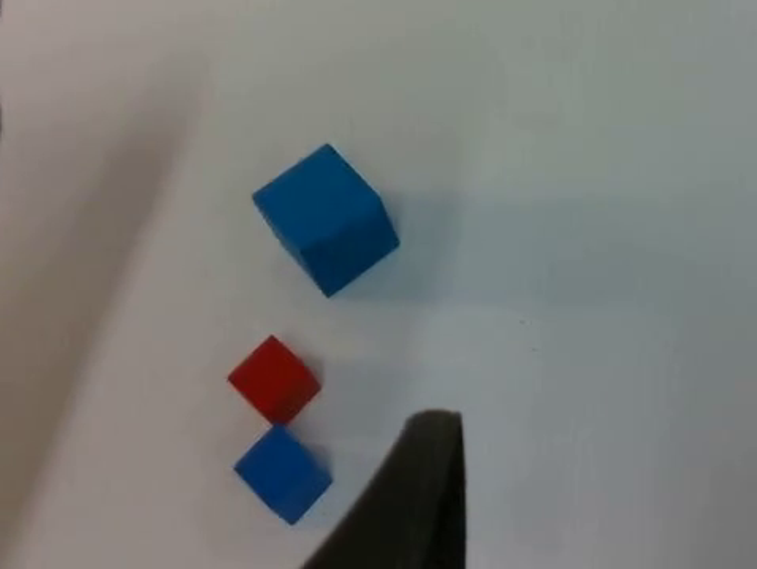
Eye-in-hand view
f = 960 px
Quick check: width of the small blue block at 279,469? (Unit: meters) Roughly is fine.
Answer:
0.04 m
I'd like the distance from the camera to the big blue block at 322,211. (Unit: meters) Roughly is fine.
Answer:
0.49 m
What width must the gripper clear to close on the red cube? (Unit: meters) Roughly is fine.
Answer:
0.04 m
Depth of the red cube from the viewer? (Unit: meters) Roughly is fine.
Answer:
0.47 m
How much jaw opening does the big blue block at 322,211 require? (Unit: meters) Roughly is fine.
Answer:
0.05 m
distance camera the small blue block at 279,469
(Unit: meters) Roughly is fine.
Answer:
0.44 m
